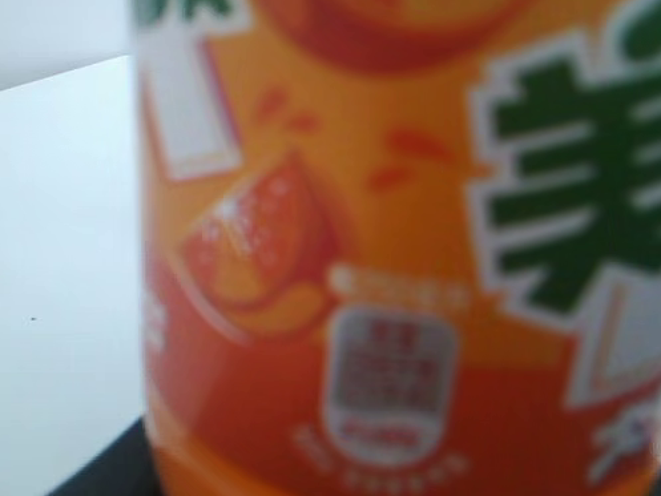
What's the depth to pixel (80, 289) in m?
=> 0.309
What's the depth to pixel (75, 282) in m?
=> 0.311
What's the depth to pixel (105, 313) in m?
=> 0.299
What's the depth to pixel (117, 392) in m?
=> 0.263
